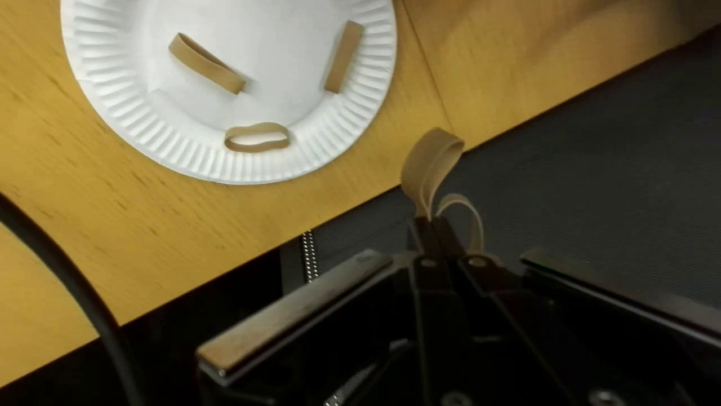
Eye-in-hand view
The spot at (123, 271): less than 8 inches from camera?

No.

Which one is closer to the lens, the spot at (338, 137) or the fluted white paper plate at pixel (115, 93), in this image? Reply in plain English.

Comparing the spot at (338, 137) and the fluted white paper plate at pixel (115, 93), the smaller distance from the camera belongs to the fluted white paper plate at pixel (115, 93).

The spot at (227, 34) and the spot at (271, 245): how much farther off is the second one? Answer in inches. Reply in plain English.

The spot at (271, 245) sits deeper in the scene than the spot at (227, 34), by 5.8 inches.

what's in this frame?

A gripper holds tan rubber-band-like loops over a dark surface, next to a wooden table with more loops on a white paper plate.

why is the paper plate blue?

It isn't blue, the plate is white.

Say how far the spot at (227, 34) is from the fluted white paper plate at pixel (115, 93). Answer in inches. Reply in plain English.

The actual distance between the spot at (227, 34) and the fluted white paper plate at pixel (115, 93) is close to 3.7 inches.

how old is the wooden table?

Can't tell from a photo.

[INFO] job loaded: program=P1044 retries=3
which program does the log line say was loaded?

The log says program P1044 was loaded.

